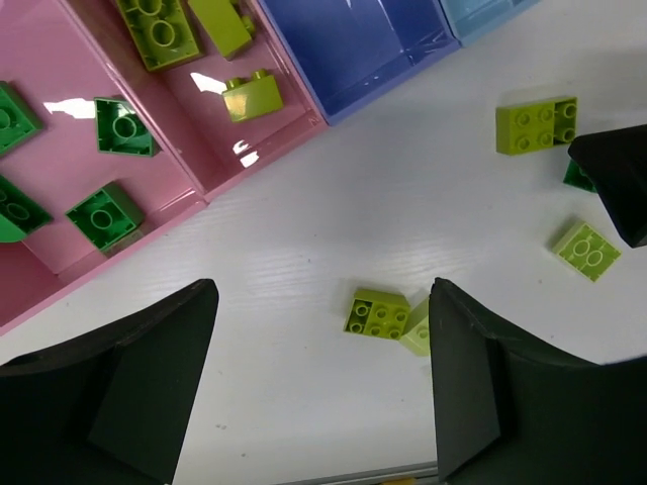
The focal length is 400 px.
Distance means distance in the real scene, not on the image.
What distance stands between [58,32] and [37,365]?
243 millimetres

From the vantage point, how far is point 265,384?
344 millimetres

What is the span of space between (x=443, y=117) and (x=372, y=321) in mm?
159

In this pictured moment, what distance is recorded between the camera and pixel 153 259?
29.2 cm

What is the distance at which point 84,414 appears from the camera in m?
0.072

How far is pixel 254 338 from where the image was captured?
32.6cm

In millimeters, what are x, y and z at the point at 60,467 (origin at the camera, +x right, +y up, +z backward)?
(-47, -40, -70)

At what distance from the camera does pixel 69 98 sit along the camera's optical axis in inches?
9.61

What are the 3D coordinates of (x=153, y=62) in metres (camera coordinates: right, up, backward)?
(-0.097, 0.105, -0.225)

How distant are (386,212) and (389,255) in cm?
3.5

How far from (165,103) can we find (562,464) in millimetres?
235

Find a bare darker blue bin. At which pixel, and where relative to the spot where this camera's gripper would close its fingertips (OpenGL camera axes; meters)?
[354, 45], offset (0.026, 0.144, -0.102)

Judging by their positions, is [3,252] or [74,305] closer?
[3,252]

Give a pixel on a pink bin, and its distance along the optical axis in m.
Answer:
(61, 216), 0.270 m

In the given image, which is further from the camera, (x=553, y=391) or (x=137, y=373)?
(x=137, y=373)

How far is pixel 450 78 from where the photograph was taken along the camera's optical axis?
0.877 ft

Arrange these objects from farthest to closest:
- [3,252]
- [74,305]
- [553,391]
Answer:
[74,305] → [3,252] → [553,391]

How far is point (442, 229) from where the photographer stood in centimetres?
30.7

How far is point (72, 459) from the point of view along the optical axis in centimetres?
7.2
